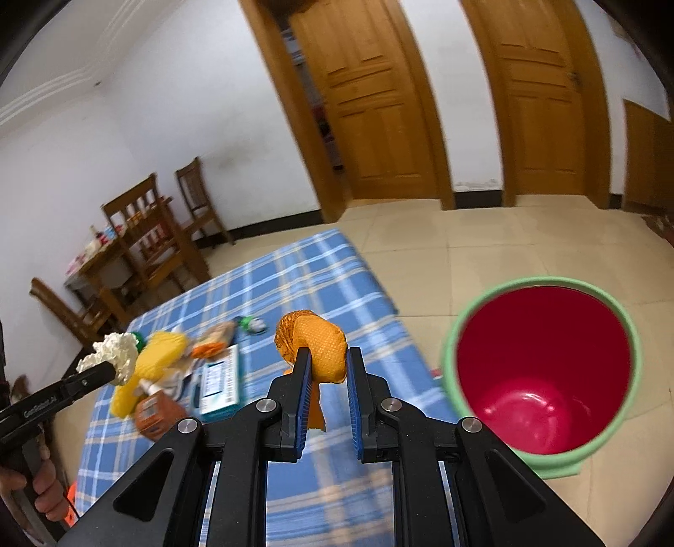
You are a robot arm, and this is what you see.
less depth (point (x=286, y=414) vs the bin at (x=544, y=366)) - point (x=286, y=414)
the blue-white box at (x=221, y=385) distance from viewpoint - 0.248 m
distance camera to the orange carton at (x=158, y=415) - 0.198 m
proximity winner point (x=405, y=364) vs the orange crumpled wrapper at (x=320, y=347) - the orange crumpled wrapper at (x=320, y=347)
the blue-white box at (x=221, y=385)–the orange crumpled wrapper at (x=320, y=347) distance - 0.194 m
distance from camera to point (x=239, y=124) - 1.604 m
